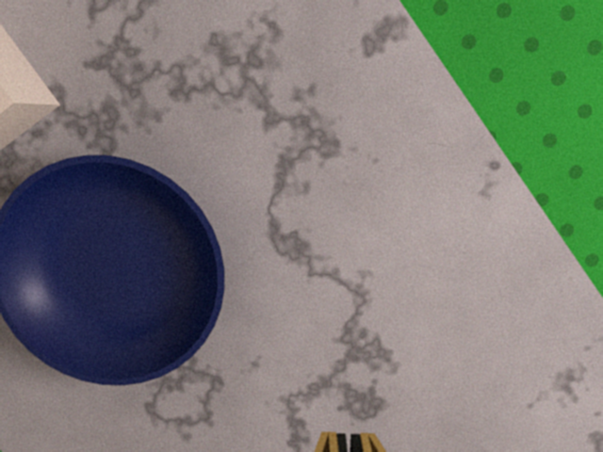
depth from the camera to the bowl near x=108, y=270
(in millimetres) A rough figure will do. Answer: 242 millimetres
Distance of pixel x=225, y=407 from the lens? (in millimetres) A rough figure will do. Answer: 257 millimetres
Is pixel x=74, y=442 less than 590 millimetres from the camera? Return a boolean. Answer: true
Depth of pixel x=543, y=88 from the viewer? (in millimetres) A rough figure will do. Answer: 223 millimetres
